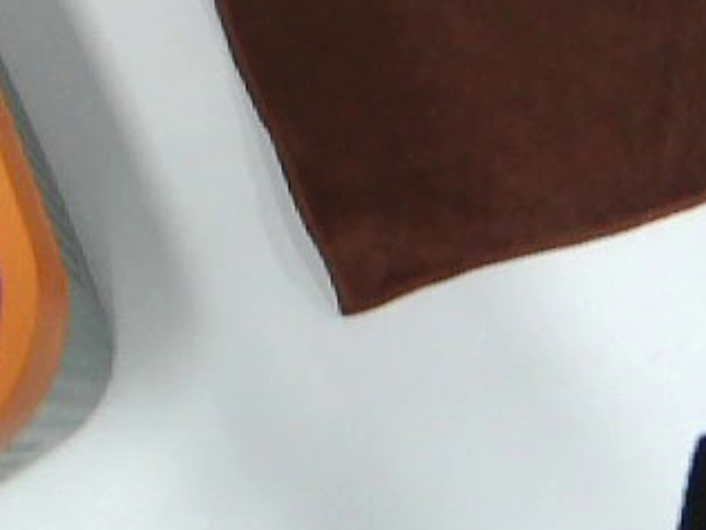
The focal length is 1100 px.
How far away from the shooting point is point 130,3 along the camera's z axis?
18.39 inches

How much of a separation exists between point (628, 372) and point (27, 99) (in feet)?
0.883

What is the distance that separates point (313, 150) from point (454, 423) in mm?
123

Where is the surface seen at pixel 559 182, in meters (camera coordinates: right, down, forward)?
(0.084, -0.034, 0.459)

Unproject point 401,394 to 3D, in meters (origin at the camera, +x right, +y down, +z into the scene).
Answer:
(0.019, 0.051, 0.440)

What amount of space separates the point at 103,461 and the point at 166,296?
7.0 cm

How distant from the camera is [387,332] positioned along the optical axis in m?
0.445

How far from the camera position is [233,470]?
431mm

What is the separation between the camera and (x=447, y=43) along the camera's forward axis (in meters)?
0.468

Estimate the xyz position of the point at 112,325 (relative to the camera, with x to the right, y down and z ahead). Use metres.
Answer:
(-0.097, 0.025, 0.440)

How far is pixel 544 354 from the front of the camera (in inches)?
17.54

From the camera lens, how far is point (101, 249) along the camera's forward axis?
0.446 m

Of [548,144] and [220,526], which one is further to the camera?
[548,144]

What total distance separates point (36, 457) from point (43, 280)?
0.193 metres

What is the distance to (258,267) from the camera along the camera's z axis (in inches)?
17.61

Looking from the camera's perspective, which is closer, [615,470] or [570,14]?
[615,470]

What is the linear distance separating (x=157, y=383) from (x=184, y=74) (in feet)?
0.430

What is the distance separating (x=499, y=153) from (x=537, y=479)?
13.1 centimetres

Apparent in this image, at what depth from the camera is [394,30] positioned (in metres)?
0.469

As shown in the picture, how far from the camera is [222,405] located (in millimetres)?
436
